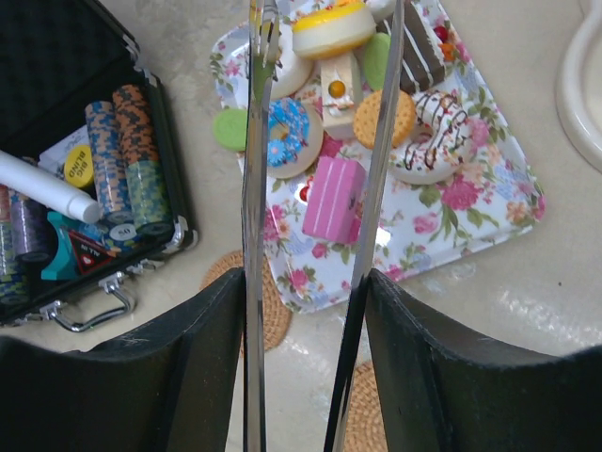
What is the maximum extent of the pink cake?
Best guess, 7 centimetres.
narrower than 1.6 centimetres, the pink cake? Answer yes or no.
No
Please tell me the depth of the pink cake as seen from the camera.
Approximately 29 centimetres.
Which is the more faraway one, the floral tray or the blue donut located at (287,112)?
The blue donut, by depth.
